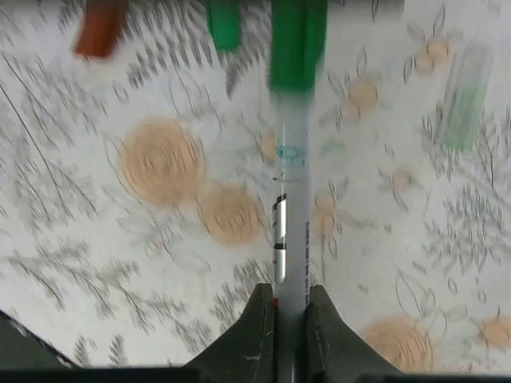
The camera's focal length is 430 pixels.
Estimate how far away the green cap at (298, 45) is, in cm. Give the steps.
True size ≈ 1.1 cm
Edges: (271, 45), (324, 46)
Size in the image = sqrt((324 - 271)^2 + (46 - 45)^2) = 53 px
Depth = focal length * true size / size in the image = 430 * 1.1 / 53 = 8.9 cm
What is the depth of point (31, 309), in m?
0.219
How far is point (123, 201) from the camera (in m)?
0.206
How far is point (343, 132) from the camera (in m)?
0.195
